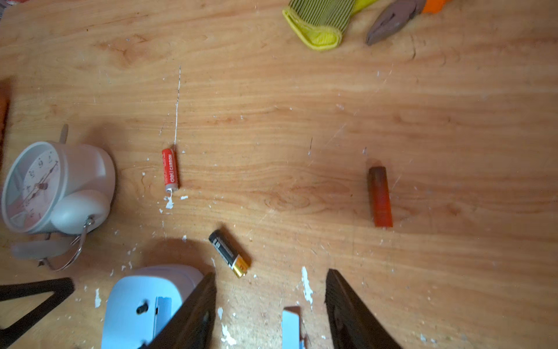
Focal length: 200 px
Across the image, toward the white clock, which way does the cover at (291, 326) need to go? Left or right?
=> left
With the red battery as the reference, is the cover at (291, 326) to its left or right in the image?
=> right
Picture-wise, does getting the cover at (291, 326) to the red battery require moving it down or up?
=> up
